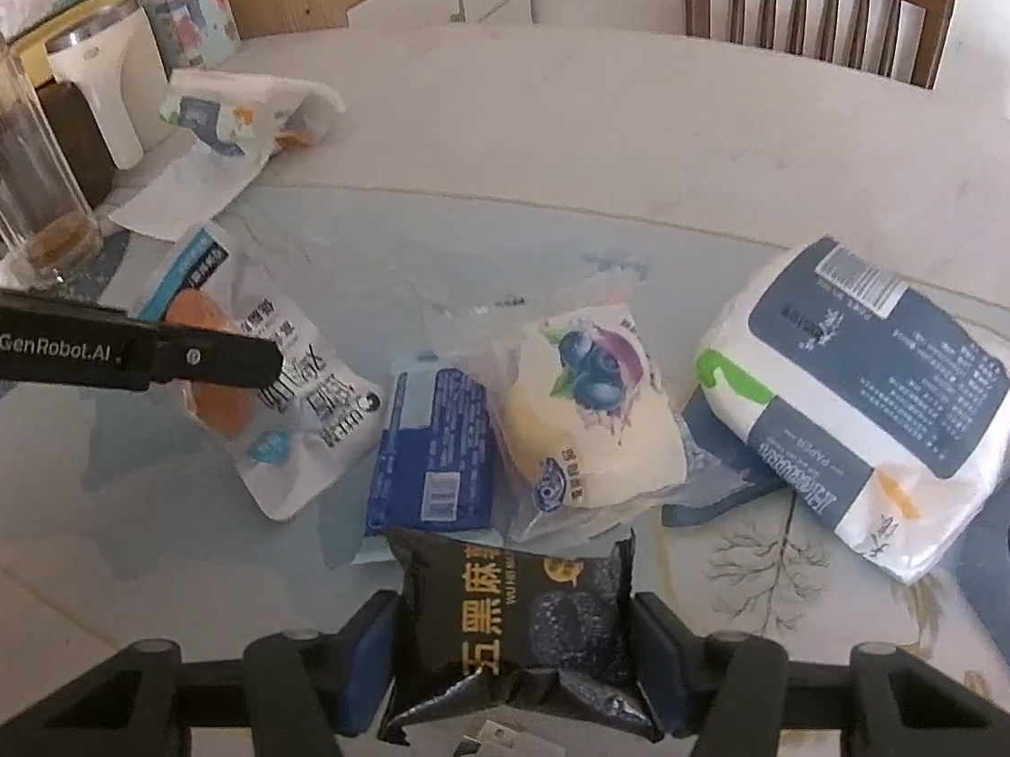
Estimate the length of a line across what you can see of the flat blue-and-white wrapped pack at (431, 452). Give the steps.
True size ≈ 4.1 cm
Edges: (379, 447), (495, 459)
Apparent size = sqrt((495 - 379)^2 + (459 - 447)^2) = 117 px
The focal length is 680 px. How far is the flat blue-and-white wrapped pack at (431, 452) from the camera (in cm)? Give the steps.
Depth = focal length * true size / apparent size = 680 * 4.1 / 117 = 23.8 cm
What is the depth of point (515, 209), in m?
0.356
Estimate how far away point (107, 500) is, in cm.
25.9
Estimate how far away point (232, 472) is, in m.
0.263
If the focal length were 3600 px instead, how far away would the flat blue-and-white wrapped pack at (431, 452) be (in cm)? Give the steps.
Depth = focal length * true size / apparent size = 3600 * 4.1 / 117 = 126.2 cm
